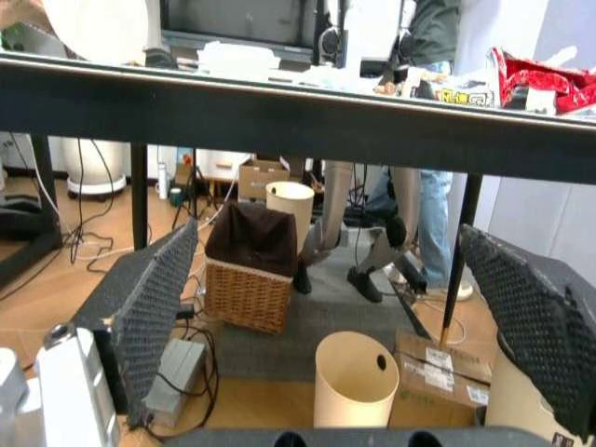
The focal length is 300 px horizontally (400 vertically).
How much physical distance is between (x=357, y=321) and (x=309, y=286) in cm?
24.9

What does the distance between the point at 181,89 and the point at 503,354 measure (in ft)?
2.390

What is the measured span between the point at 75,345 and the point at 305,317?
47.35 inches

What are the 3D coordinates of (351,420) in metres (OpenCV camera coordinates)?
(0.138, 0.364, 0.739)

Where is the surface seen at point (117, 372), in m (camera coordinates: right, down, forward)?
(-0.040, 0.025, 0.067)

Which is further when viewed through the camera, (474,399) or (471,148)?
(474,399)

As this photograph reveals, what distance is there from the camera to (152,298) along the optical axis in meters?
0.080

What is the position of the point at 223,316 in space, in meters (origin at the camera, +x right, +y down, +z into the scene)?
(-0.265, 0.255, 1.109)

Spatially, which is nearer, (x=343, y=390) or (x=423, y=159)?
(x=423, y=159)

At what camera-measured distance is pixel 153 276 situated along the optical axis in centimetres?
8.0

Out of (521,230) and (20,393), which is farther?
(521,230)

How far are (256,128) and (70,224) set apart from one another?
2.214m

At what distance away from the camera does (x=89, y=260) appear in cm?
163.2

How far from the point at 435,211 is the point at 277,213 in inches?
34.53

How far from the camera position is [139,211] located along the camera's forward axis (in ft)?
3.284

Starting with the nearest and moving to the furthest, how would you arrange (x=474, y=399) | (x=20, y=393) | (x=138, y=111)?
1. (x=20, y=393)
2. (x=138, y=111)
3. (x=474, y=399)

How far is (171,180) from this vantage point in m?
2.589

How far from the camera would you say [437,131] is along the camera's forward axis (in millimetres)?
275

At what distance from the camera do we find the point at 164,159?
263.5 centimetres

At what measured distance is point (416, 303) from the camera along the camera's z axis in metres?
1.545

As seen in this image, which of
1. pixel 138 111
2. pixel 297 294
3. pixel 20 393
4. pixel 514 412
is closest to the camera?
pixel 20 393

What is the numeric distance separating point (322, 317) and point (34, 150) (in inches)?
62.19

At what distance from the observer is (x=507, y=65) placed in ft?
1.196
